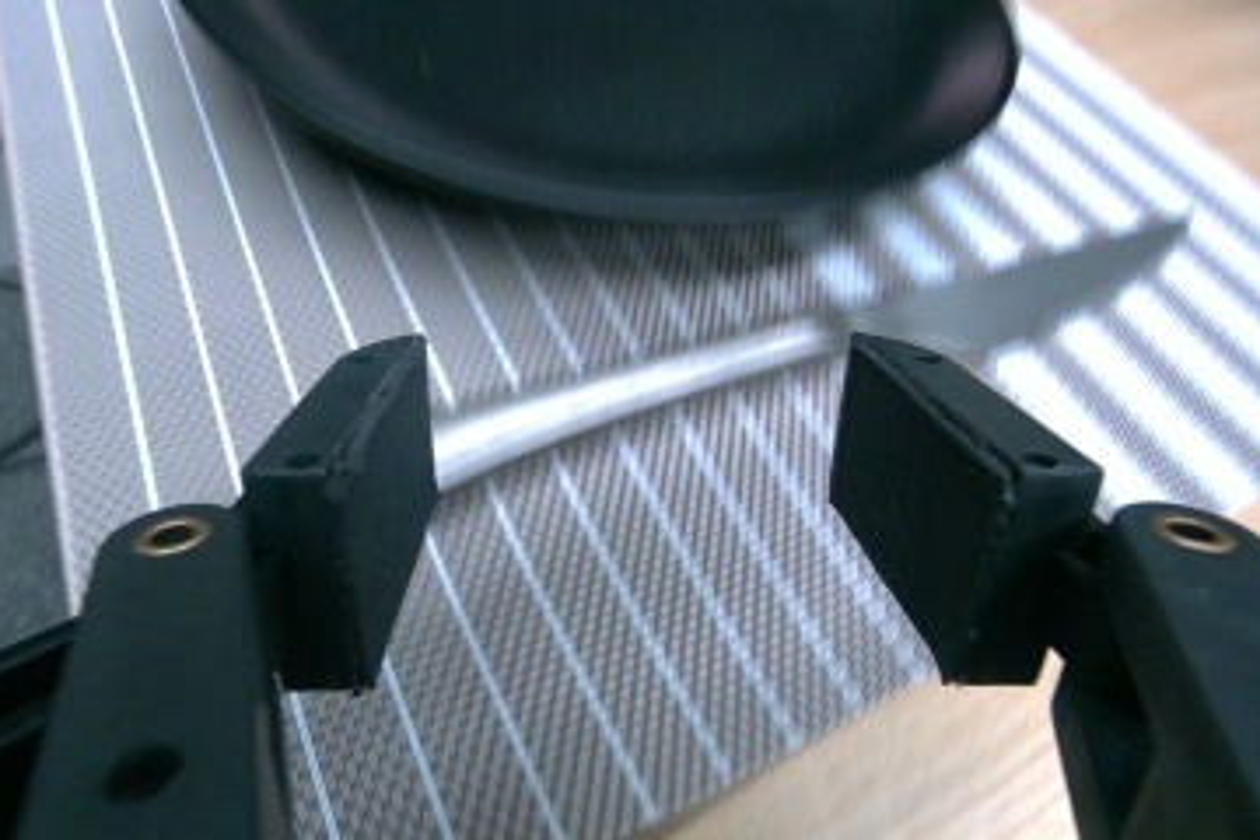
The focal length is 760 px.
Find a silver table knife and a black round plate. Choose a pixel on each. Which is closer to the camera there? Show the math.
Silver table knife: pixel (964, 316), depth ~ 16.6 cm
Black round plate: pixel (631, 110), depth ~ 19.1 cm
Depths: 16.6 < 19.1
Closer to the camera: silver table knife
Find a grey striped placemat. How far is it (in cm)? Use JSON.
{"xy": [649, 628], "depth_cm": 12.2}
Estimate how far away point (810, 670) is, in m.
0.122
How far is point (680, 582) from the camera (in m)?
0.127
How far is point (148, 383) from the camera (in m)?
0.135
